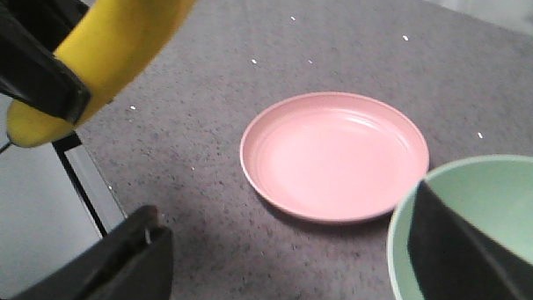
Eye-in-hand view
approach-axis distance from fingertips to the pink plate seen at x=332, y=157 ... 32.9 cm.
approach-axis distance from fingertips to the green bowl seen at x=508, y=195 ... 19.9 cm.
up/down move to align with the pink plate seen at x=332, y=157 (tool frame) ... Down: 13.9 cm.
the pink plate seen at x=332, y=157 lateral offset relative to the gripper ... Right: 5.4 cm.
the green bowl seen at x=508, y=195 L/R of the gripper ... Right.
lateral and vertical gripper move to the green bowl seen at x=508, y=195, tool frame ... Right: 17.4 cm and down: 10.7 cm.
